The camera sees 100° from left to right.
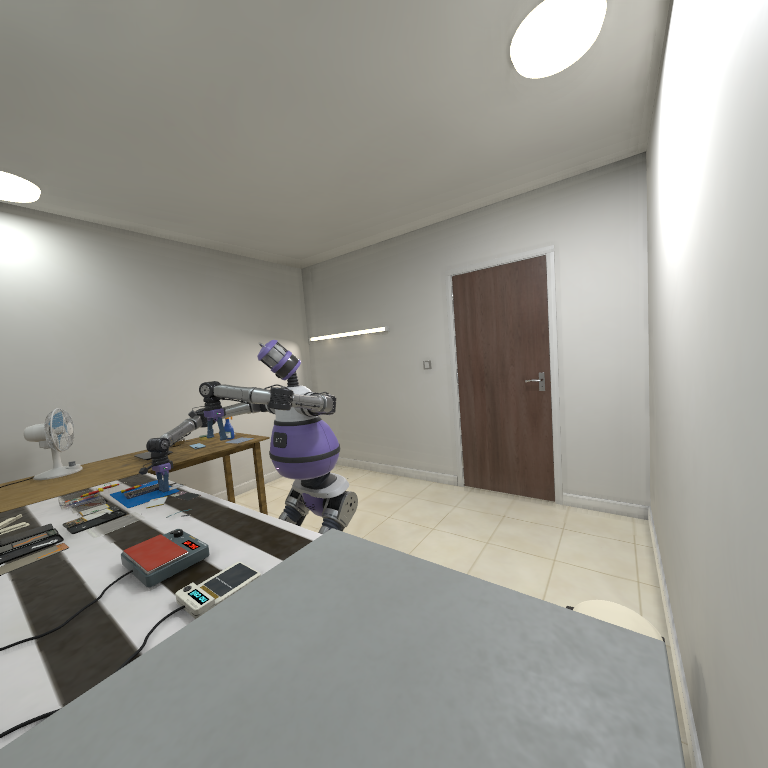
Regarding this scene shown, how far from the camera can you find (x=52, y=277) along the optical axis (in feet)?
7.49

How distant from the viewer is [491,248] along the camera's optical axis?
8.947 feet

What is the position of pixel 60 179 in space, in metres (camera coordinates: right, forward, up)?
(-1.917, 1.914, 1.212)

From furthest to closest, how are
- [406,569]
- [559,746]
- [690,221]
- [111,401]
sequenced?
[111,401]
[690,221]
[406,569]
[559,746]

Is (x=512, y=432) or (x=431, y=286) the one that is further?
(x=431, y=286)

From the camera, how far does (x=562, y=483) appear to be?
102.82 inches

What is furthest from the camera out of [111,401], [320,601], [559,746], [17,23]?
[111,401]

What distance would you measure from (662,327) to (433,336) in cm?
182.0

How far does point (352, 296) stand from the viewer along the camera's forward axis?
12.004ft

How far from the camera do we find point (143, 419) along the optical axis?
2.71m

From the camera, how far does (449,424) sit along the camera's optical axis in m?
3.14

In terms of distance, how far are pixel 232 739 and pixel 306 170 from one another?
2417 millimetres

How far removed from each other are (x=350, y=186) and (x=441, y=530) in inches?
100.12

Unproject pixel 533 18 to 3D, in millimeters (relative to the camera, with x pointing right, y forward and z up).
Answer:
(541, 1169, 1323)

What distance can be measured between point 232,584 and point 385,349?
2829mm

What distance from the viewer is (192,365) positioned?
119.14 inches

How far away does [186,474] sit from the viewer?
2969 mm

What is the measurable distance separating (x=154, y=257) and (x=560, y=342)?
3452mm

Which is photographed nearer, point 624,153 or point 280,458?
point 280,458

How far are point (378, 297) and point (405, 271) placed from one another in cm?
40.7

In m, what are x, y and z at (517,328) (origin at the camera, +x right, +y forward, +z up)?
(1.108, 2.680, 0.461)

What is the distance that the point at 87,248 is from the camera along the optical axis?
2.44 m
